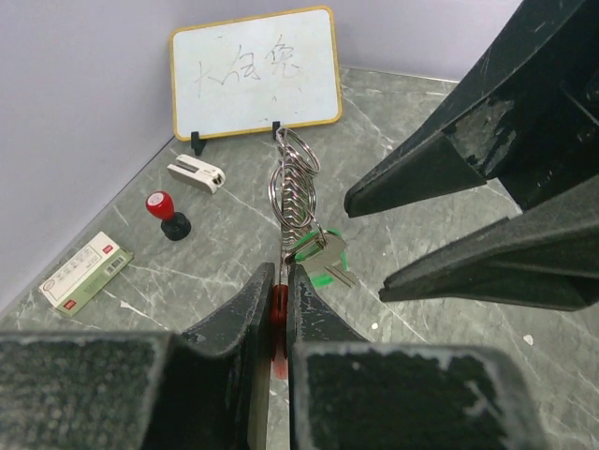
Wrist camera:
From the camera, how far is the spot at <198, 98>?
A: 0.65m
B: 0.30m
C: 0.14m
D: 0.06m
A
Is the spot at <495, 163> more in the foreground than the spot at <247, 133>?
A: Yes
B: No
A
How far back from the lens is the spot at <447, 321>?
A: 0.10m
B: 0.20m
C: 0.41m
C
